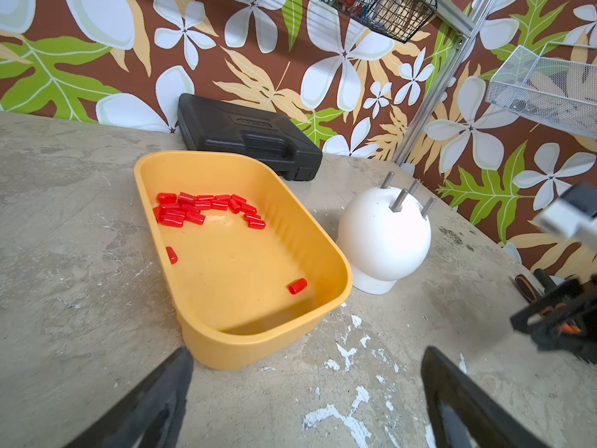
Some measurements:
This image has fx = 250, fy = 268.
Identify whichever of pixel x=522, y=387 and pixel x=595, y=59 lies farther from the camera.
pixel x=595, y=59
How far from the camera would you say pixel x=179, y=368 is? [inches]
3.5 inches
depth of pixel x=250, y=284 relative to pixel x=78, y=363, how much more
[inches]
3.6 inches
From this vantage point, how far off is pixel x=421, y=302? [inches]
13.9 inches
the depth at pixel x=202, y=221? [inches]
12.5 inches
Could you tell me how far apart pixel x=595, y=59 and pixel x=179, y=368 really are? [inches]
34.1 inches
